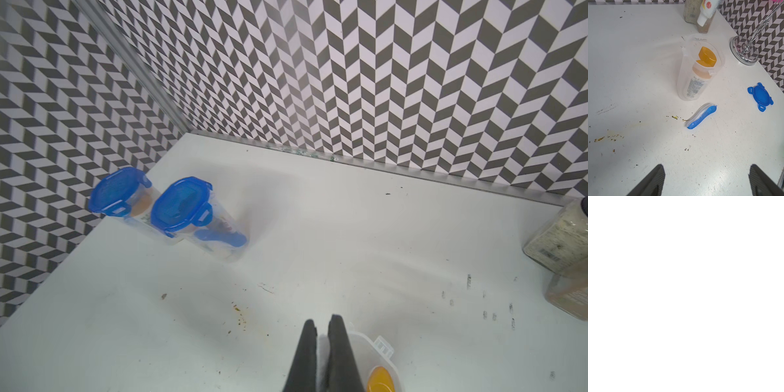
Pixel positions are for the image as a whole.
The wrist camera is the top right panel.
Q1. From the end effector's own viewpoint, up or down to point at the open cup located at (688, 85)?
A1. up

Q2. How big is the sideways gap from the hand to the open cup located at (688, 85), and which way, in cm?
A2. left by 3.0 centimeters

